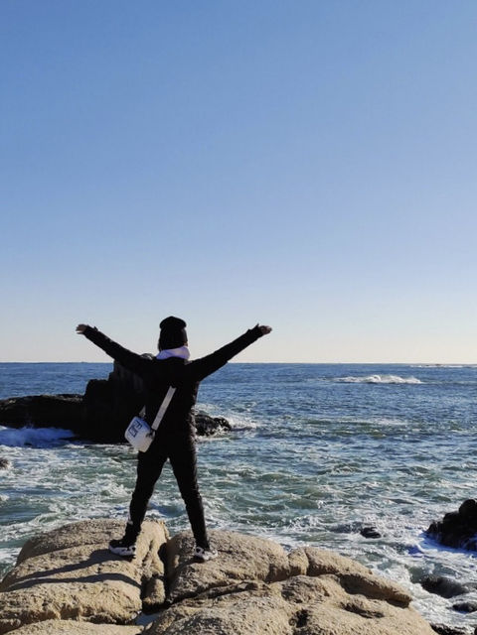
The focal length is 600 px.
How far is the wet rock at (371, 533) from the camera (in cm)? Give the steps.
Endpoints: (359, 532), (380, 533)
Physical size ≈ 38.7 cm
Size in pixels = √((380 − 359)² + (533 − 532)²) = 21 px
Distance from the camera = focal length × physical size ÷ size in pixels = 600 × 38.7 ÷ 21 = 1105.7 cm
